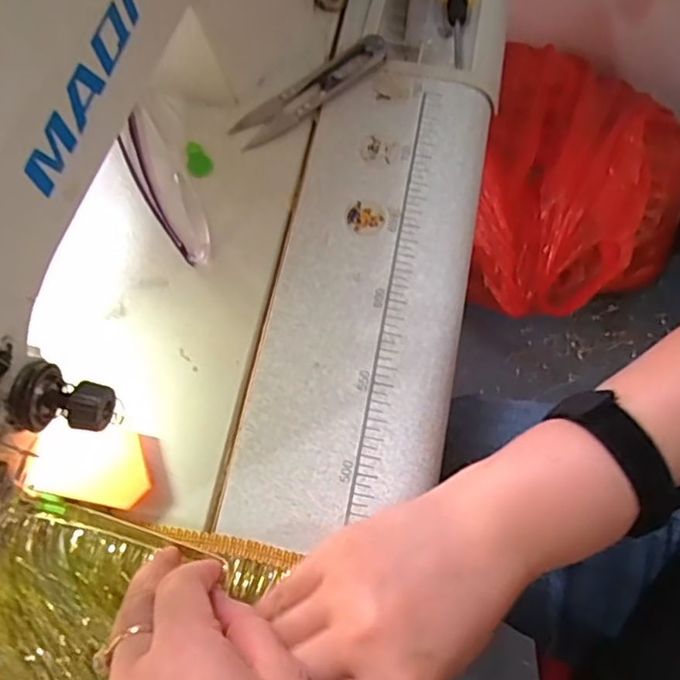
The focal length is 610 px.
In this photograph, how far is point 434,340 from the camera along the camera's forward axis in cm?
35.4

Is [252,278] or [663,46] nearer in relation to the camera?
[252,278]

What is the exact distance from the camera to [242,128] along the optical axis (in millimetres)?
403

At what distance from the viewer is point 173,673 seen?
202mm

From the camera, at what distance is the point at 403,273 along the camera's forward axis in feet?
1.201

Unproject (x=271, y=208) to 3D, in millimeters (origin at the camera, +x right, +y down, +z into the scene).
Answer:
(-42, -81, 380)

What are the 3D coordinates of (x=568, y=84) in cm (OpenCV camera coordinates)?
(38.1, -42.5, 102.0)

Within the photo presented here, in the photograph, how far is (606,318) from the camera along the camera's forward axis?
1.119 meters

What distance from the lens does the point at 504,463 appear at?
0.938 feet

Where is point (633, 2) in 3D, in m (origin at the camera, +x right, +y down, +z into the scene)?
(0.457, -0.526, 0.956)

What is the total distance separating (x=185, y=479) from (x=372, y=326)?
133 mm

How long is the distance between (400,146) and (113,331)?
21.1cm

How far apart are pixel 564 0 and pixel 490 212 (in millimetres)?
405

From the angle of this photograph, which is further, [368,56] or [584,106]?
[584,106]

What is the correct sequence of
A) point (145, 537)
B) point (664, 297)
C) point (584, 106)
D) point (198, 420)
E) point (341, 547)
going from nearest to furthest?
point (341, 547) → point (145, 537) → point (198, 420) → point (584, 106) → point (664, 297)

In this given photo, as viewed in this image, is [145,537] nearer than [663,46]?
Yes

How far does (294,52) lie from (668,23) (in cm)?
85.1

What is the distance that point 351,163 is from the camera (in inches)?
15.47

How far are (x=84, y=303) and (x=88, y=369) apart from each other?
41 mm

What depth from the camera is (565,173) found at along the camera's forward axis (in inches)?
33.87

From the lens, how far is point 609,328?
110.5 centimetres

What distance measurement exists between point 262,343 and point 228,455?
65mm

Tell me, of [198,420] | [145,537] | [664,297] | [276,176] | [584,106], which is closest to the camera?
[145,537]
